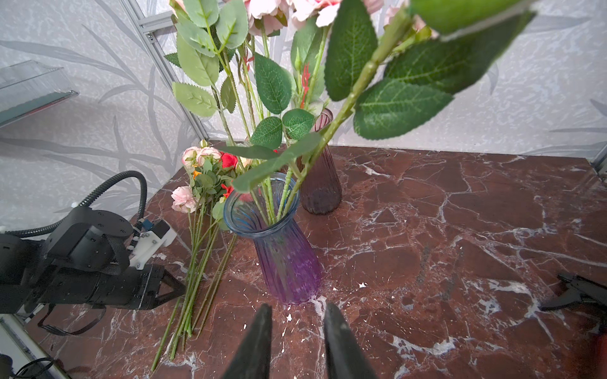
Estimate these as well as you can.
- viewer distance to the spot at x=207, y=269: 0.484 meters
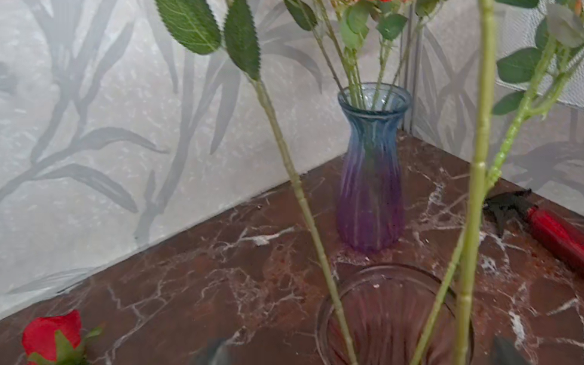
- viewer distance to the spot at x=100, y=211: 0.641 meters
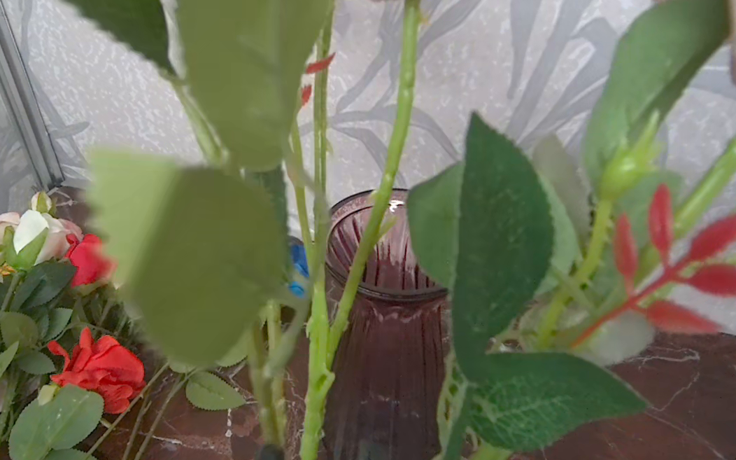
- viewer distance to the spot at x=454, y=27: 0.474 meters
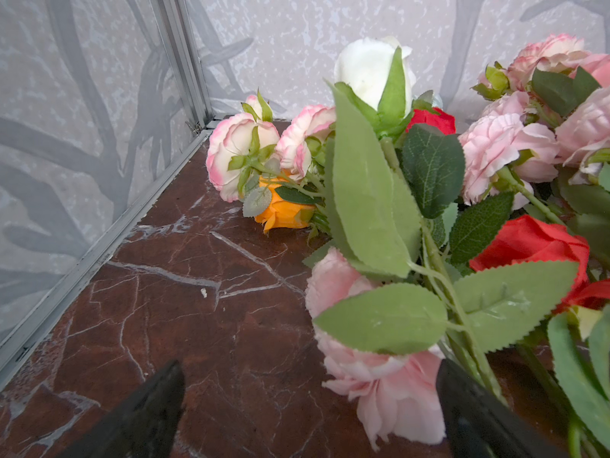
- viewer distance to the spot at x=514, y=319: 0.107 meters
